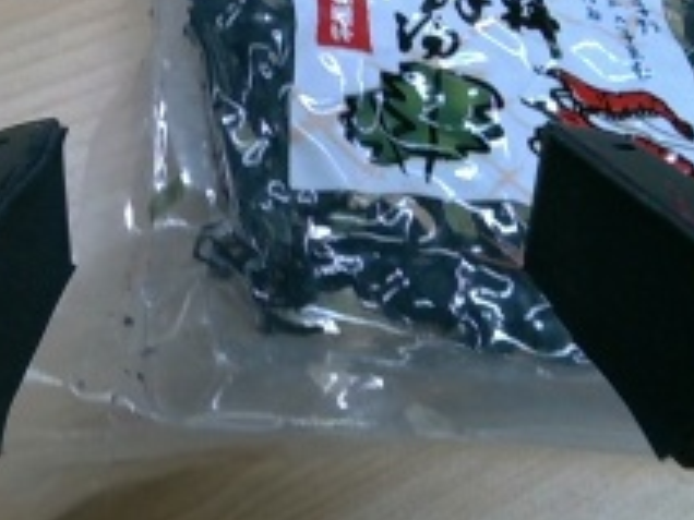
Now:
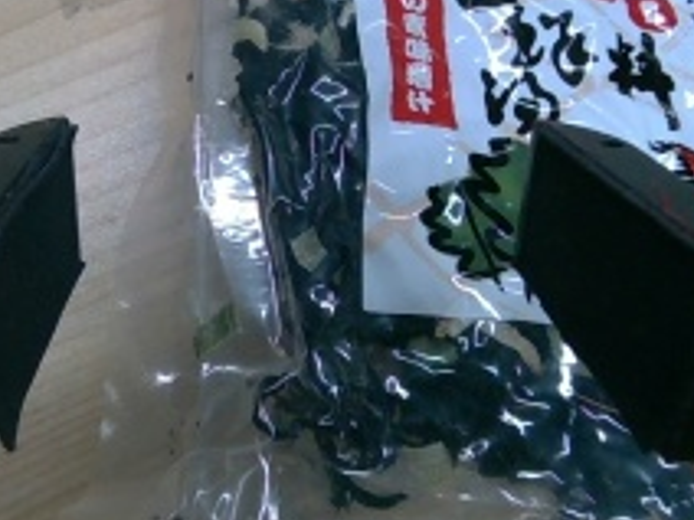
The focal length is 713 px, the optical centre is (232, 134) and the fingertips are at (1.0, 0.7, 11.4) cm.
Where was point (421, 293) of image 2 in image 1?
[338, 174]
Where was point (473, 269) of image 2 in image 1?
[382, 157]
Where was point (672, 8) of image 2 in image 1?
out of view
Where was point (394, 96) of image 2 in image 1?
[319, 28]
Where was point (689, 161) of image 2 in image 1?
[567, 82]
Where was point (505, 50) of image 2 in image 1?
out of view
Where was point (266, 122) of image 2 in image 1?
[212, 43]
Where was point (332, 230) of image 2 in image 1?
[264, 124]
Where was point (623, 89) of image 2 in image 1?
[514, 27]
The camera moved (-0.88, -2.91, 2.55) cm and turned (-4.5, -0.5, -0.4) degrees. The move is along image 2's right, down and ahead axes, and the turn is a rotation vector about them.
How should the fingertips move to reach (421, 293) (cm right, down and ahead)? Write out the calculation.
In image 1: (338, 174)
Lens distortion: small
Without the rotation = (338, 174) rotated by (4.5, 0.5, 0.4) degrees = (344, 119)
Shift in y = 119 - 293 = -174 px
Pixels from centre = 119 - 134 = -15 px
Depth = (focal length * move down - pixels from centre * move ahead) / shift = (713 * (-2.91) - (-15) * 2.55) / (-174) = (-2074.83 - (-38.25)) / (-174) = -2036.58 / (-174) = 11.7 cm
Right of the camera = (x - centre x) * depth / focal length = (421 - 232) * 11.7 / 713 = 3.1 cm
Down from the camera = (y - centre y) * depth / focal length = (293 - 134) * 11.7 / 713 = 2.6 cm
Offset = (right, down, depth) - fingertips = (3.1, 2.6, 11.7) - (1.0, 0.7, 11.4) = (2.1, 1.9, 0.3) cm
Between the fingers? no
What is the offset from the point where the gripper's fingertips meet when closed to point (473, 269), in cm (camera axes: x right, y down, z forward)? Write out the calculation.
In image 1: (382, 157)
Lens distortion: small
Without the rotation = (382, 157) rotated by (4.5, 0.5, 0.4) degrees = (389, 102)
Shift in y = 102 - 269 = -167 px
Pixels from centre = 102 - 134 = -32 px
Depth = (focal length * move down - pixels from centre * move ahead) / shift = (713 * (-2.91) - (-32) * 2.55) / (-167) = (-2074.83 - (-81.6)) / (-167) = -1993.23 / (-167) = 11.9 cm
Right of the camera = (x - centre x) * depth / focal length = (473 - 232) * 11.9 / 713 = 4.0 cm
Down from the camera = (y - centre y) * depth / focal length = (269 - 134) * 11.9 / 713 = 2.3 cm
Offset = (right, down, depth) - fingertips = (4.0, 2.3, 11.9) - (1.0, 0.7, 11.4) = (3.0, 1.6, 0.5) cm
Between the fingers? maybe
